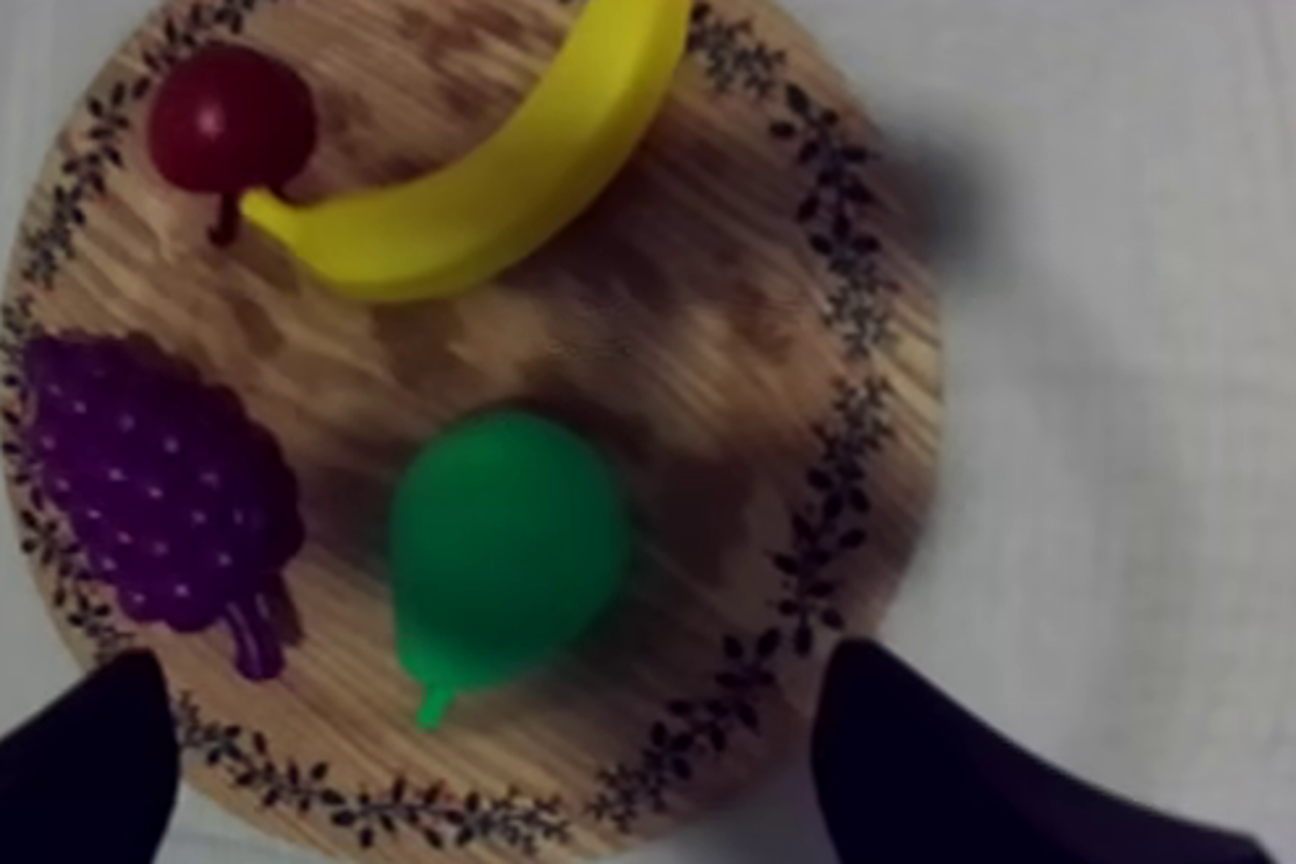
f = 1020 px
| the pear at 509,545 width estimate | 64mm |
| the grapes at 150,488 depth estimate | 269mm |
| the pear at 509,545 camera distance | 244mm |
